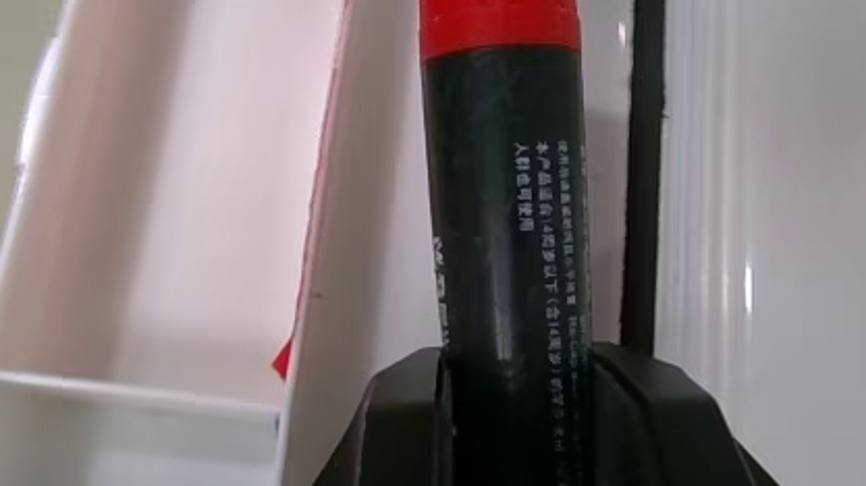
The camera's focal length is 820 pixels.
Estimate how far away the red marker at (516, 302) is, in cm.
9.3
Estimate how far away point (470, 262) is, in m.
0.09
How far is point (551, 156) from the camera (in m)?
0.09
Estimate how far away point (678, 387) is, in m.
0.08
